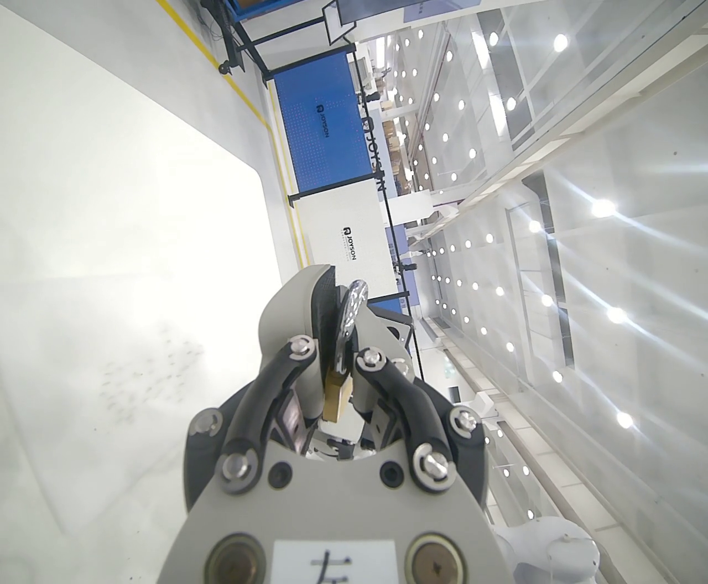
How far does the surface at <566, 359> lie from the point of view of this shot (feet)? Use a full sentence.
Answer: The surface at <566, 359> lies at roughly 19.7 feet from the camera.
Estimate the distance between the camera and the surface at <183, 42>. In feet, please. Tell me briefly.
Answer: The surface at <183, 42> is at a depth of 5.0 feet.
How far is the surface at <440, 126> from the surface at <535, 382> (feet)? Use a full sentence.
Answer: The real-world distance between the surface at <440, 126> and the surface at <535, 382> is approximately 24.7 feet.
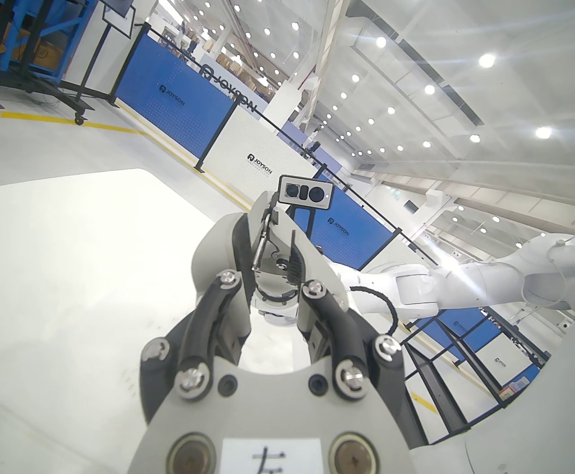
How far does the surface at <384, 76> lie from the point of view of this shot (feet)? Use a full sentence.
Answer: The surface at <384, 76> lies at roughly 16.1 feet from the camera.
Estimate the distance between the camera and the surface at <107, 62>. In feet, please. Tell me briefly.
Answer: The surface at <107, 62> is at a depth of 7.9 feet.
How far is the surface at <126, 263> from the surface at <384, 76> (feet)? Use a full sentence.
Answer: The real-world distance between the surface at <126, 263> and the surface at <384, 76> is approximately 21.5 feet.
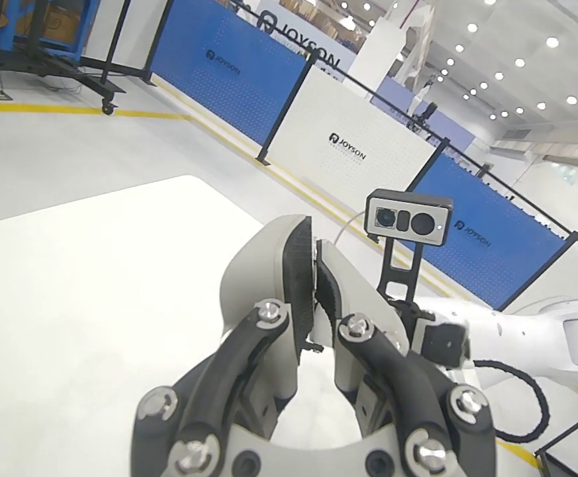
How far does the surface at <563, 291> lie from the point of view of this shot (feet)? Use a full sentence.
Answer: The surface at <563, 291> lies at roughly 8.9 feet from the camera.
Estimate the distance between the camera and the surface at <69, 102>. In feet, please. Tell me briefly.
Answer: The surface at <69, 102> is at a depth of 7.1 feet.
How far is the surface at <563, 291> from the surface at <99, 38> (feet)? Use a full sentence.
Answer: The real-world distance between the surface at <563, 291> and the surface at <99, 38> is approximately 15.7 feet.
